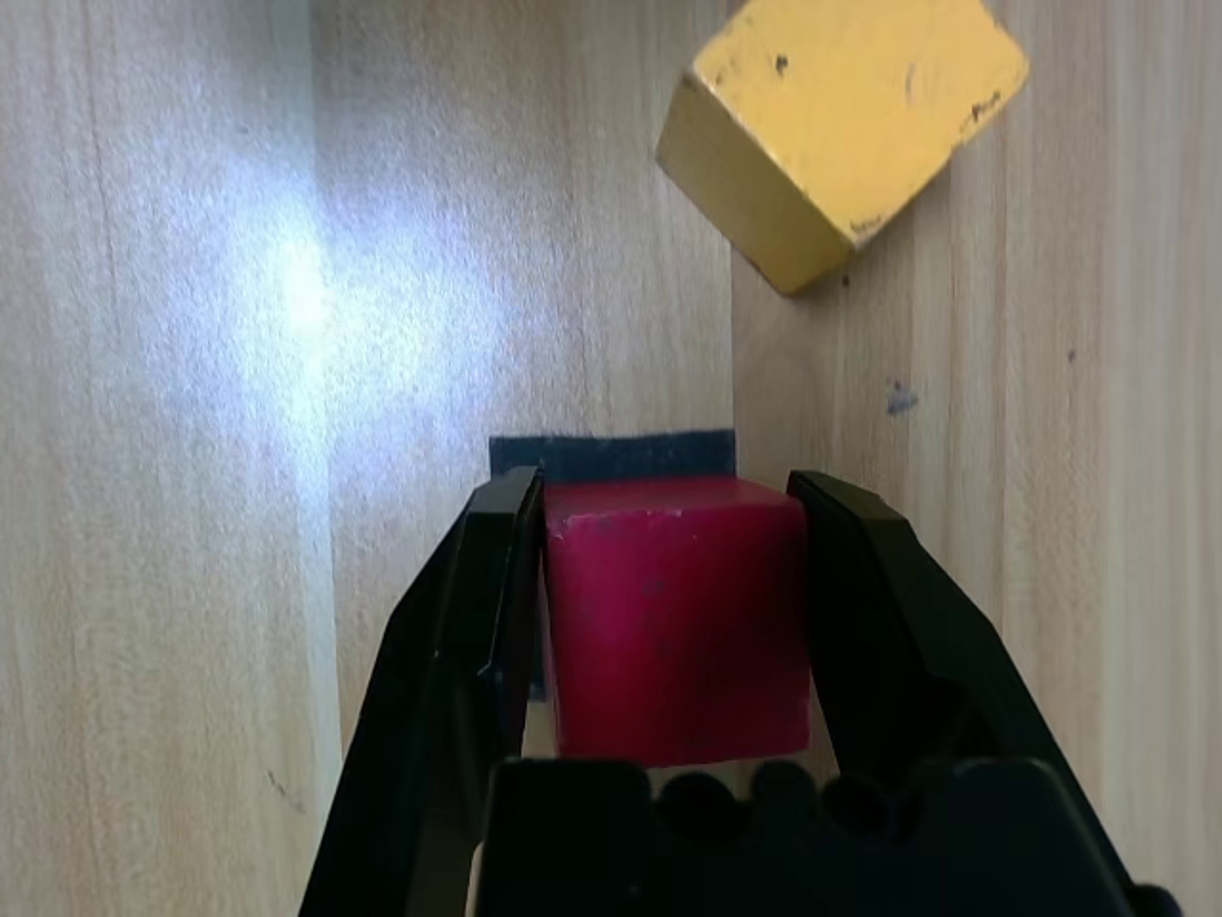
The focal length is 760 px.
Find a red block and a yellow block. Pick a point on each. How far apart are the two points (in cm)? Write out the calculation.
Red block: at (676, 577), depth ≈ 11.5 cm
Yellow block: at (821, 109), depth ≈ 11.9 cm
Gap in the image plane ≈ 7.7 cm
Depth gap = 11.9 - 11.5 = 0.4 cm
Straight-line distance = √(gap in the image plane² + depth gap²) = √(7.7² + 0.4²) = 7.7 cm
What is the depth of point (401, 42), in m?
0.15
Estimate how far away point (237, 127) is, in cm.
14.7
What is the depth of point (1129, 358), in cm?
16.4
